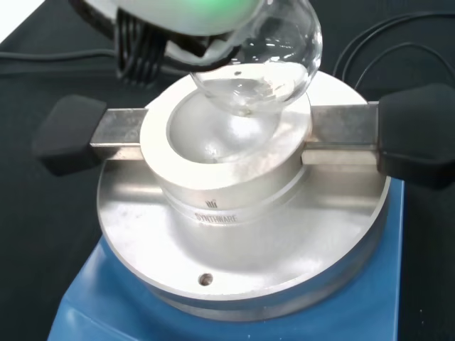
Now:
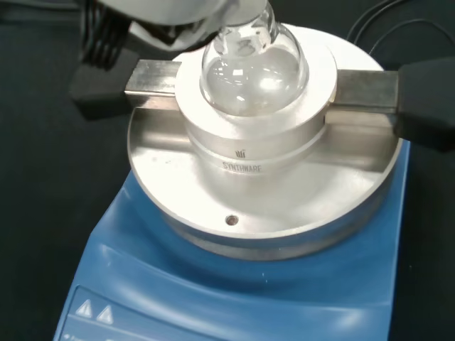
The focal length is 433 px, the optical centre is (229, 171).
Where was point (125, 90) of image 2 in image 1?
[91, 142]
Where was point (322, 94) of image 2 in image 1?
[295, 134]
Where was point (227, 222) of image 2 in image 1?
[201, 282]
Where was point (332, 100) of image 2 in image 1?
[307, 139]
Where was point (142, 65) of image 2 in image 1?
[109, 114]
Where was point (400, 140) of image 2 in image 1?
[387, 177]
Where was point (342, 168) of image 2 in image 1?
[327, 212]
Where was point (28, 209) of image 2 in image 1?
[10, 269]
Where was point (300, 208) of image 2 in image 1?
[281, 261]
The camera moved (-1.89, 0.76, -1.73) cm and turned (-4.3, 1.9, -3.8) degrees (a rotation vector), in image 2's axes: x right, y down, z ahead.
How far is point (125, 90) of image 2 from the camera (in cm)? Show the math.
In image 1: (91, 142)
Lens distortion: small
With the camera's turn undone = (91, 142) rotated by (4.3, -1.9, 3.8) degrees = (77, 99)
Parallax in x = 77 − 125 = -48 px
Pixels from centre = 77 − 229 = -152 px
Depth = (focal length × move right − pixels from centre × move ahead) / parallax = (433 × (-1.89) − (-152) × (-1.73)) / (-48) = (-818.37 − 262.96) / (-48) = -1081.33 / (-48) = 22.5 cm
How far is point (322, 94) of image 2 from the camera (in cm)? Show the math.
In image 1: (295, 134)
Lens distortion: small
With the camera's turn undone = (295, 134) rotated by (4.3, -1.9, 3.8) degrees = (284, 105)
Parallax in x = 284 − 322 = -38 px
Pixels from centre = 284 − 229 = 55 px
Depth = (focal length × move right − pixels from centre × move ahead) / parallax = (433 × (-1.89) − 55 × (-1.73)) / (-38) = (-818.37 − (-95.15)) / (-38) = -723.22 / (-38) = 19.0 cm
